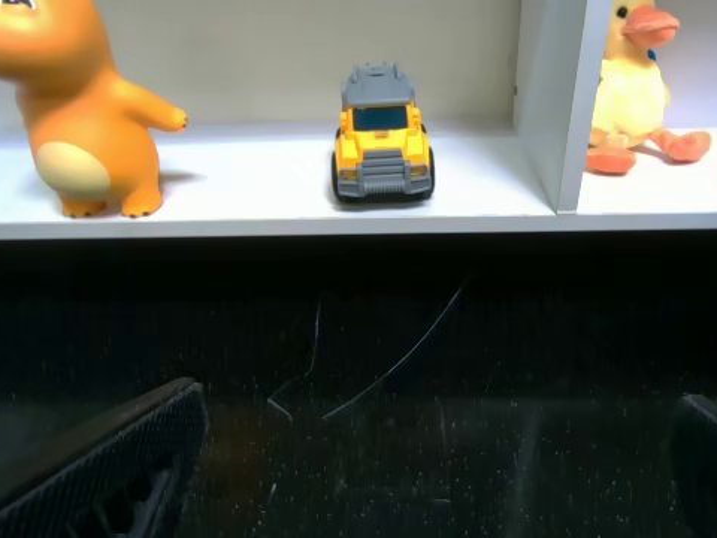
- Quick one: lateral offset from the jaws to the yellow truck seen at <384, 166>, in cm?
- Looks like 3.0 centimeters to the left.
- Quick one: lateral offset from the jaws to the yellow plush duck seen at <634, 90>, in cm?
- Looks like 13.5 centimeters to the right.
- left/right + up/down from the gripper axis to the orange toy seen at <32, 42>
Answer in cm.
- The gripper should go 20.8 centimeters to the left and 6.9 centimeters up.
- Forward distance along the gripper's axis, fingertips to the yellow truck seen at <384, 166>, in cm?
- It's 20.7 centimeters.
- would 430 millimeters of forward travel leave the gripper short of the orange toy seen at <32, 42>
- no
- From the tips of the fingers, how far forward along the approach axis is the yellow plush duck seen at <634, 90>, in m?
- Approx. 0.293 meters.
